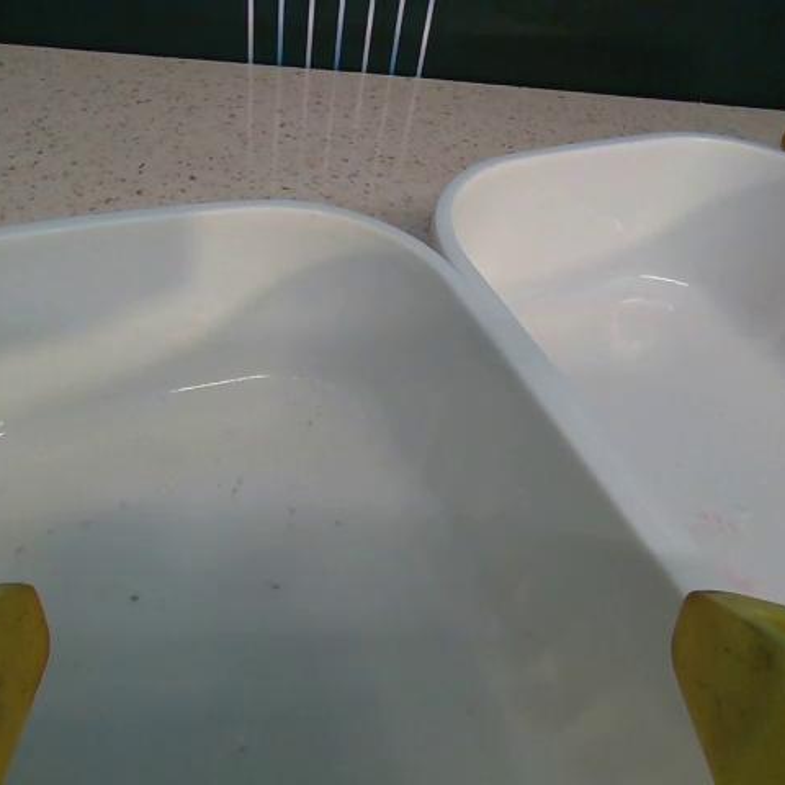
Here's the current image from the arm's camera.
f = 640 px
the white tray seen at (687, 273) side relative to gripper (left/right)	Right.
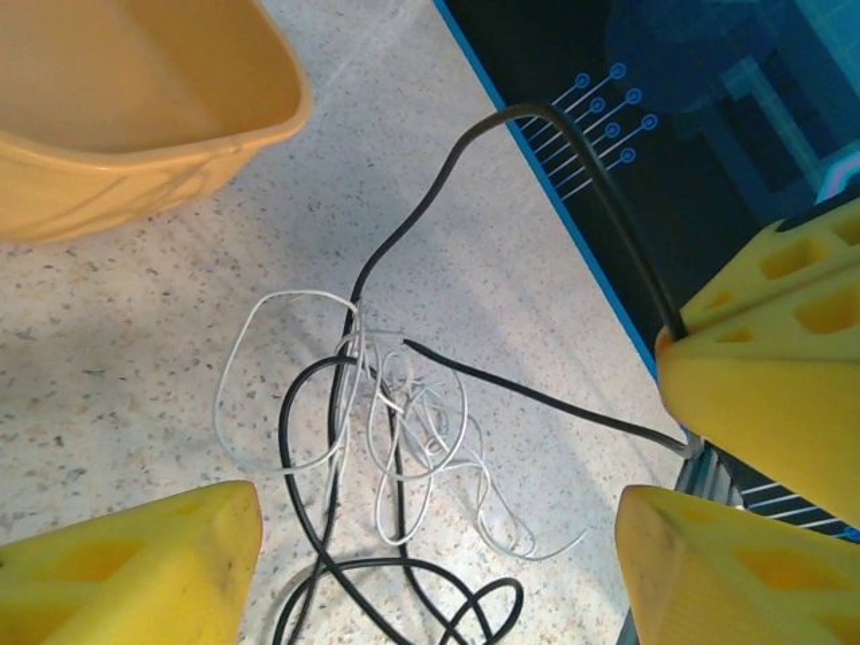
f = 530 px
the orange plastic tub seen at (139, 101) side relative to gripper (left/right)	Left.
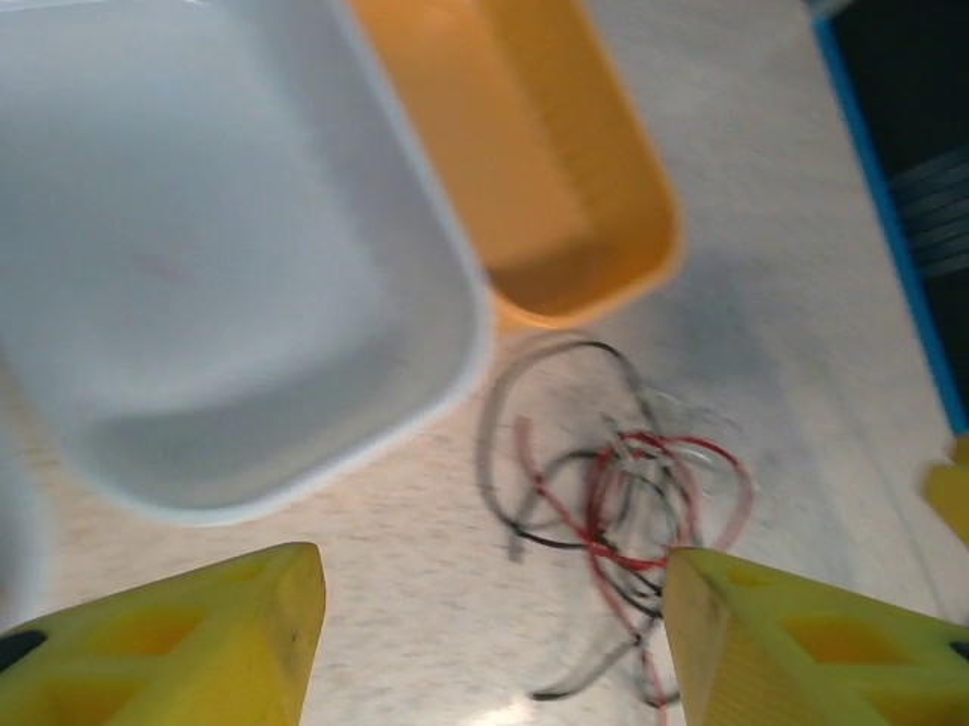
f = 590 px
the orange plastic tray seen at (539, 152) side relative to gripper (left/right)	Right.
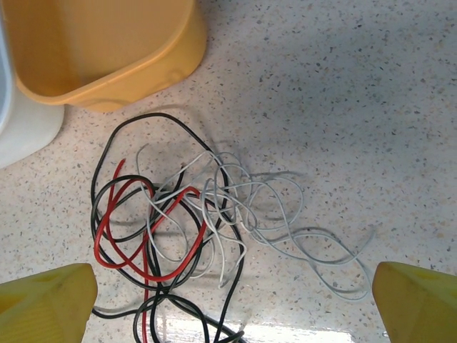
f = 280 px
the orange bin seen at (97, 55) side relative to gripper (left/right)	Left.
